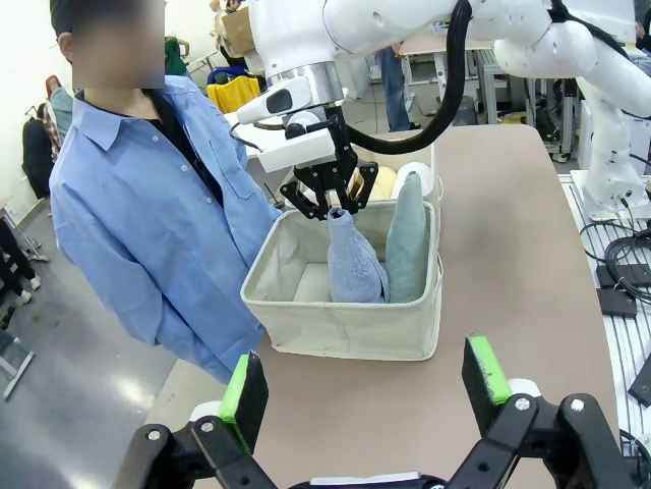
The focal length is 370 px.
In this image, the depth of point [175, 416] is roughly 157 cm.
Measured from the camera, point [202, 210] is 68 cm away.
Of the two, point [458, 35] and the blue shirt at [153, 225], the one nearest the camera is point [458, 35].
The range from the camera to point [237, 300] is 75 cm.
